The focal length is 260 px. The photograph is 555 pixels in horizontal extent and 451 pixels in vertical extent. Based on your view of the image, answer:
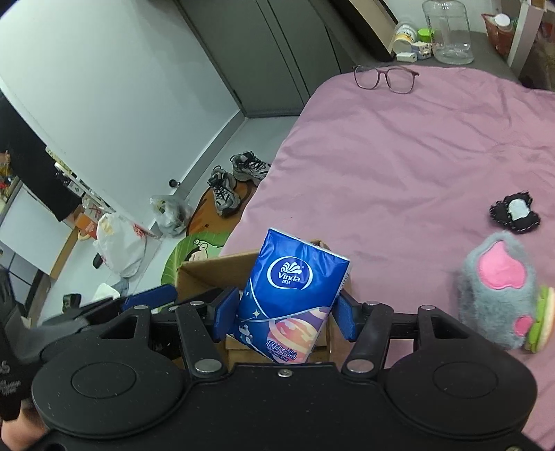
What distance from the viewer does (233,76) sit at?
127.4 cm

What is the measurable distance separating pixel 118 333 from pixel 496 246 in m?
0.25

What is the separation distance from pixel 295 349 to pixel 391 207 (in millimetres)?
234

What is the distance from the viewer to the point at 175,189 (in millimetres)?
1222

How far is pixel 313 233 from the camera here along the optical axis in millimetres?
319

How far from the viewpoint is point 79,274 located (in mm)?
1375

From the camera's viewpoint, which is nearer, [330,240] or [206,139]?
[330,240]

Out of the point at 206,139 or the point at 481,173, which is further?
the point at 206,139

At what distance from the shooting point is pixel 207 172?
133.8 centimetres

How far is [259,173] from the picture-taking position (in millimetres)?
1050

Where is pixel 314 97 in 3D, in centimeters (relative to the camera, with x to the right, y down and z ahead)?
(6.1, -27.3, 49.1)

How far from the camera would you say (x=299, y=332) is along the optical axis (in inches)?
4.50

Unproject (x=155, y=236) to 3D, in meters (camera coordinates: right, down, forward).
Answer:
(-0.646, 0.040, 1.178)

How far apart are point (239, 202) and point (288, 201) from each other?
2.429 feet

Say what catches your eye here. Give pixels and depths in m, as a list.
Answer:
- blue Vinda tissue pack (291,295): 0.118 m
- grey plush paw (500,288): 0.141 m

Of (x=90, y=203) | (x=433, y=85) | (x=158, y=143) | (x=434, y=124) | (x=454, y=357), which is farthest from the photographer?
(x=90, y=203)

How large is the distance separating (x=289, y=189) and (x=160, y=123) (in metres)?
1.07

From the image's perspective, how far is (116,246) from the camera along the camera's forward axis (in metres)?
1.05
